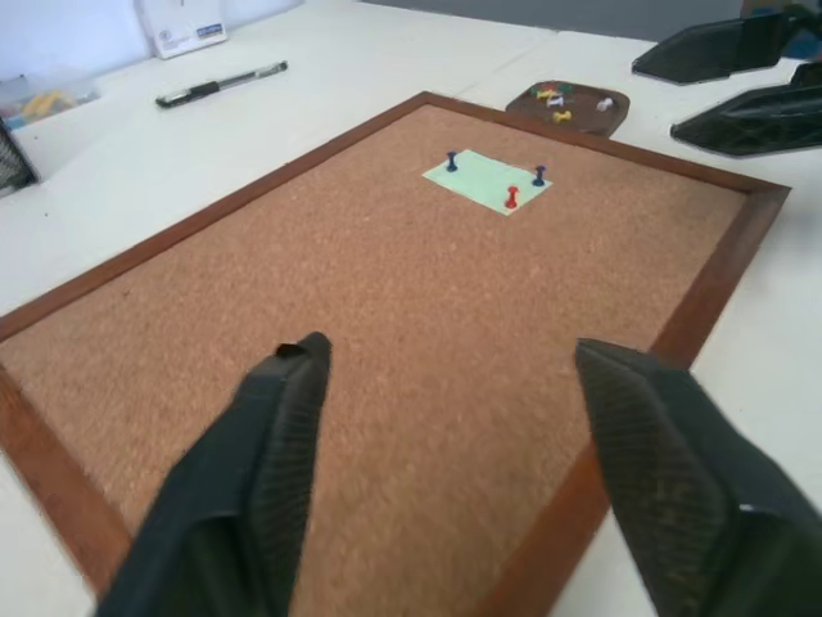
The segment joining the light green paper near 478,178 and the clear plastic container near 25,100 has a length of 18.1 in.
